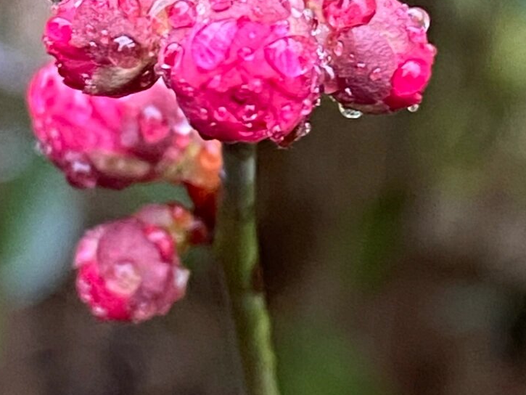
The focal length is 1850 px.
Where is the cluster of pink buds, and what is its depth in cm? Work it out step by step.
Pixel: (206, 83)
Endpoints: (39, 142), (421, 9)
Size in the image = sqrt((421 - 39)^2 + (142 - 9)^2) = 404 px
True size: about 2.1 cm
Distance from the camera = focal length * true size / size in the image = 1850 * 2.1 / 404 = 9.6 cm
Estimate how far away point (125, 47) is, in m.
0.096
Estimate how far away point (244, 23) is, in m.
0.092
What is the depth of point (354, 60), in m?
0.096
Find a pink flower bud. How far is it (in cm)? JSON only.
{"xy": [244, 57], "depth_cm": 9.1}
